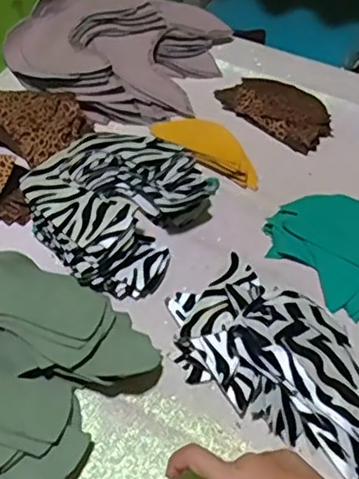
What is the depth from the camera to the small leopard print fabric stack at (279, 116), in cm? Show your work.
Edges: (216, 90), (316, 149)
Physical size parallel to the image plane ≈ 14.2 cm
Size in pixels = sqrt((316 - 216)^2 + (149 - 90)^2) = 116 px
Focal length ≈ 610 px
Distance = focal length * physical size / size in pixels = 610 * 14.2 / 116 = 74.7 cm
